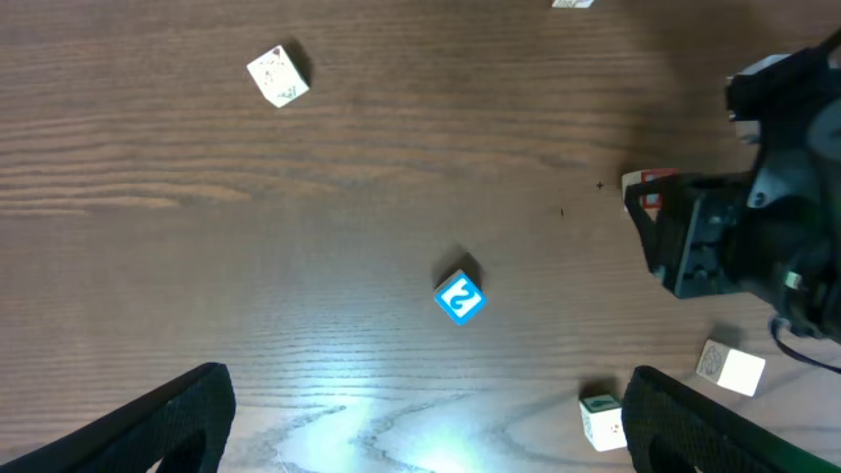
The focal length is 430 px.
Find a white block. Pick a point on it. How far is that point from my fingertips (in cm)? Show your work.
Where the fingertips would meet: at (419, 387), depth ≈ 9.5 cm
White block: at (281, 84), depth ≈ 32.0 cm
Forward = object depth - fingertip depth = 32.0 - 9.5 = 22.5 cm
Right of the fingertips ≈ -10.6 cm
Down from the fingertips ≈ -14.8 cm
Distance = √(forward² + right² + down²) = √(22.5² + (-10.6)² + (-14.8)²) = 28.9 cm
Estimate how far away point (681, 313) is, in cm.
35.8
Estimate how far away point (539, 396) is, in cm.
36.0
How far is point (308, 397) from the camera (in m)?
0.358
